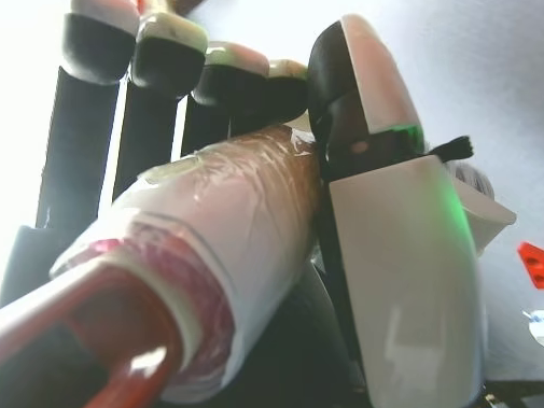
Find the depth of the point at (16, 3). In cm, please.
27.5 cm
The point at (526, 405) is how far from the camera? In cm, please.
46.0 cm
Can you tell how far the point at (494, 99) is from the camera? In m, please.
0.215 m
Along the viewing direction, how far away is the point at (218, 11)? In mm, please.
349 mm
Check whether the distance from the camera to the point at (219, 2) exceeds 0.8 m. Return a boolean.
False
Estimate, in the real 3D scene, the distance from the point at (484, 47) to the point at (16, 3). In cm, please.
36.1 cm
